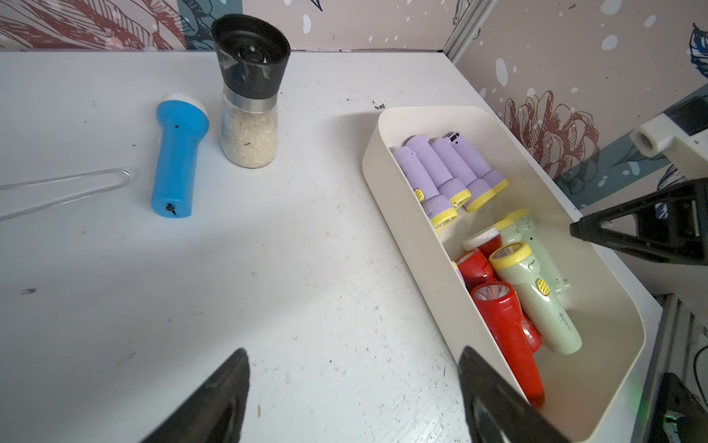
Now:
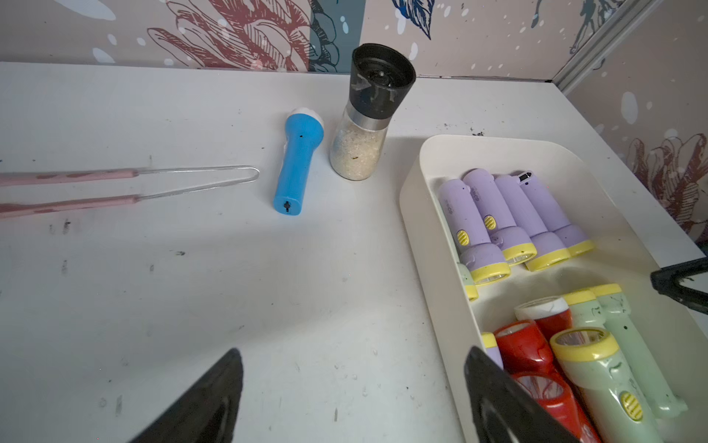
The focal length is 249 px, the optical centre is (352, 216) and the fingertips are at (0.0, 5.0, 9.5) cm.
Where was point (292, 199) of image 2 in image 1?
[175, 200]
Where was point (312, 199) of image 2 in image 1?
[205, 196]
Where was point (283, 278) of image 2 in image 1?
[180, 288]
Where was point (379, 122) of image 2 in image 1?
[263, 102]
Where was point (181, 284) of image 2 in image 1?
[36, 328]
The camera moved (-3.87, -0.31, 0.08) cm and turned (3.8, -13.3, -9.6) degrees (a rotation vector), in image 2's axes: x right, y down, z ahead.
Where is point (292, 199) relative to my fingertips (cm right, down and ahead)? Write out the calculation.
Match in image 1: (175, 200)
Lens distortion: small
Corrected for the turn = (175, 200) rotated by (-3.8, 13.3, 9.6) degrees = (254, 196)
Disparity in x = 254 - 292 = -38 px
Pixels from centre = 254 - 352 = -98 px
Depth = (focal length * move right - pixels from centre * move ahead) / disparity = (249 * (-3.87) - (-98) * 0.08) / (-38) = (-963.63 - (-7.84)) / (-38) = -955.79 / (-38) = 25.2 cm
Right of the camera = (x - centre x) * depth / focal length = (292 - 352) * 25.2 / 249 = -6.1 cm
Down from the camera = (y - centre y) * depth / focal length = (199 - 216) * 25.2 / 249 = -1.7 cm
From the fingertips = (right, down, depth) - fingertips = (-6.1, -1.7, 25.2) - (0.0, 5.0, 9.5) = (-6.1, -6.7, 15.7) cm
Between the fingers? no
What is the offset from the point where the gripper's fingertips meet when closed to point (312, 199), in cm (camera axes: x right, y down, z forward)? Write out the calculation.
Match in image 1: (205, 196)
Lens distortion: small
Corrected for the turn = (205, 196) rotated by (-3.8, 13.3, 9.6) degrees = (278, 196)
Disparity in x = 278 - 312 = -34 px
Pixels from centre = 278 - 352 = -74 px
Depth = (focal length * move right - pixels from centre * move ahead) / disparity = (249 * (-3.87) - (-74) * 0.08) / (-34) = (-963.63 - (-5.92)) / (-34) = -957.71 / (-34) = 28.2 cm
Right of the camera = (x - centre x) * depth / focal length = (312 - 352) * 28.2 / 249 = -4.5 cm
Down from the camera = (y - centre y) * depth / focal length = (199 - 216) * 28.2 / 249 = -1.9 cm
From the fingertips = (right, down, depth) - fingertips = (-4.5, -1.9, 28.2) - (0.0, 5.0, 9.5) = (-4.5, -6.9, 18.7) cm
Between the fingers? no
